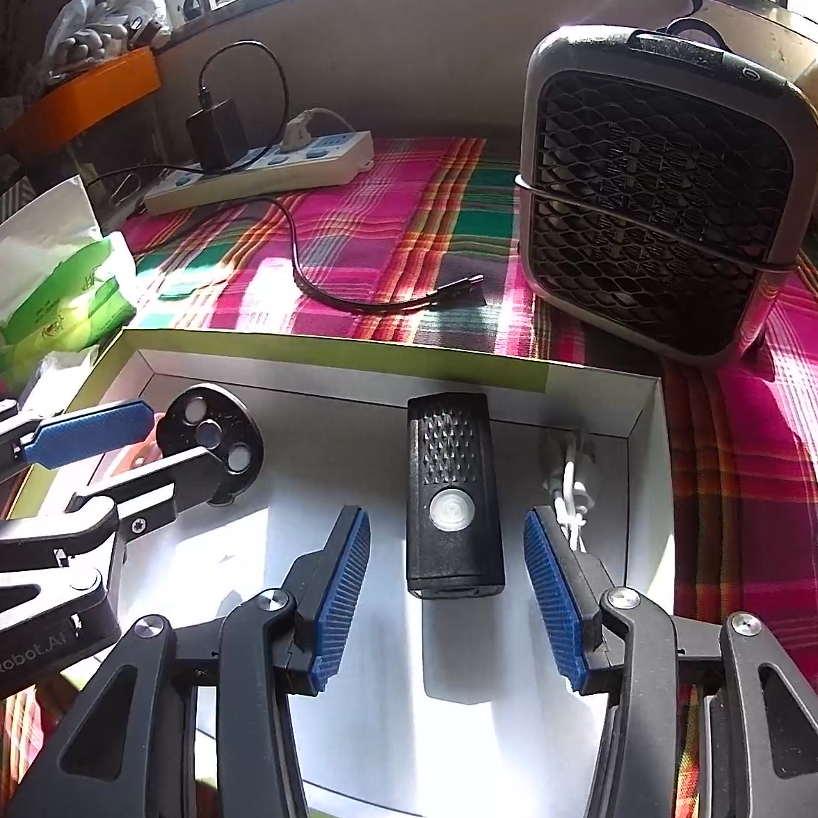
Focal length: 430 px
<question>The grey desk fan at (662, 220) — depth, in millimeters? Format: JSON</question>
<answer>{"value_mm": 127}</answer>
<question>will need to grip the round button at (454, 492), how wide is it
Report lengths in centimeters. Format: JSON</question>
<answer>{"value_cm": 1.3}</answer>
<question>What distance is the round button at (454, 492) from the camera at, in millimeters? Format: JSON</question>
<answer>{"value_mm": 124}</answer>
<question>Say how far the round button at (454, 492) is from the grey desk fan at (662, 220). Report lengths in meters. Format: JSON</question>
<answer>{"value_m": 0.118}</answer>
